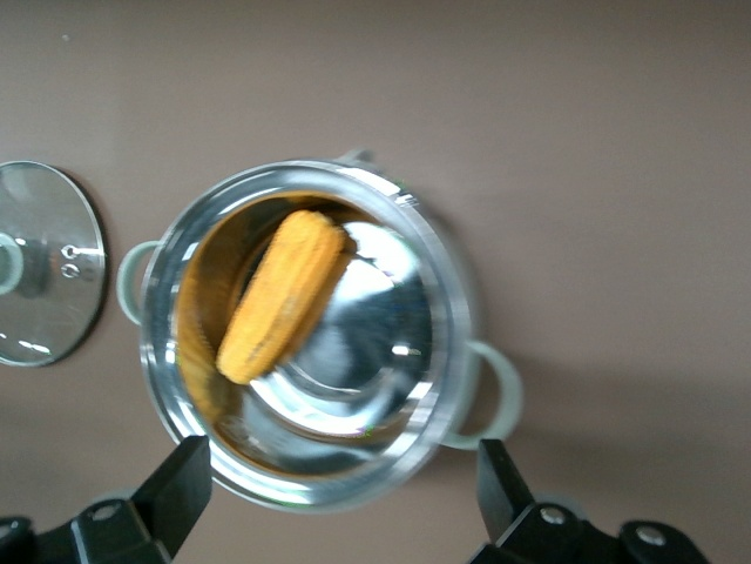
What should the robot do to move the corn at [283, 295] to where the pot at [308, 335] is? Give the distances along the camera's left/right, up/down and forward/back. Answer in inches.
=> right 0.5 inches / down 1.4 inches / forward 1.6 inches
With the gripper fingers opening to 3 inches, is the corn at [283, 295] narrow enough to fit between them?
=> yes
